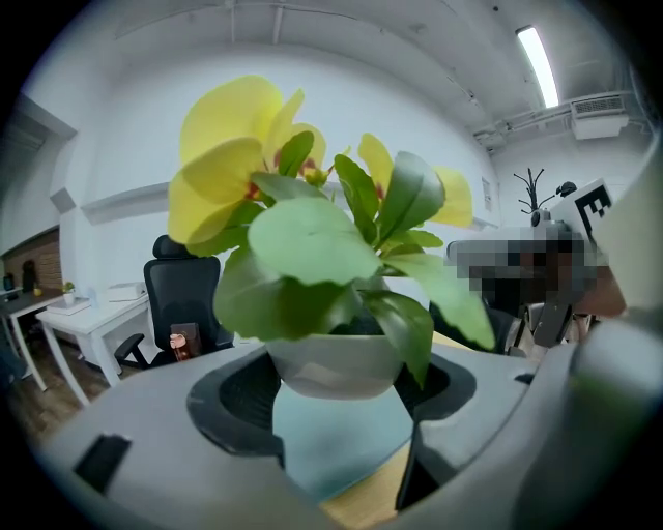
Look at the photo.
- the spot at pixel <355, 128> camera depth: 1035 mm
- the spot at pixel <209, 302> camera depth: 834 mm
- the spot at pixel <478, 232> camera depth: 2118 mm
- the spot at pixel <381, 138> camera depth: 1122 mm
- the spot at pixel <201, 315> camera depth: 792 mm
- the spot at pixel <435, 137> camera depth: 1371 mm
- the spot at pixel <355, 128> / the spot at pixel <201, 315> distance: 1761 mm
- the spot at pixel <383, 129> camera distance: 1121 mm
